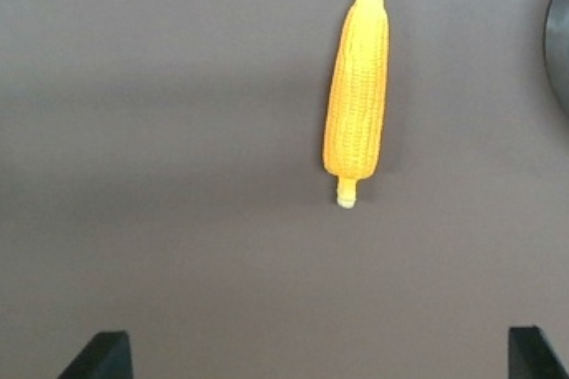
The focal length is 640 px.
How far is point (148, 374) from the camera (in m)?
0.654
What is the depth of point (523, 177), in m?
0.615
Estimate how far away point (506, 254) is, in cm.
63.0
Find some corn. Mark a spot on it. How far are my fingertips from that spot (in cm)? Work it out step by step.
Where the fingertips would meet: at (322, 338), depth ≈ 16.4 cm
Corn: at (351, 131), depth ≈ 57.2 cm
Ahead = object depth - fingertip depth = 57.2 - 16.4 = 40.8 cm
Right of the fingertips ≈ -0.1 cm
Down from the fingertips ≈ -3.6 cm
Straight-line distance = √(ahead² + right² + down²) = √(40.8² + (-0.1)² + (-3.6)²) = 41.0 cm
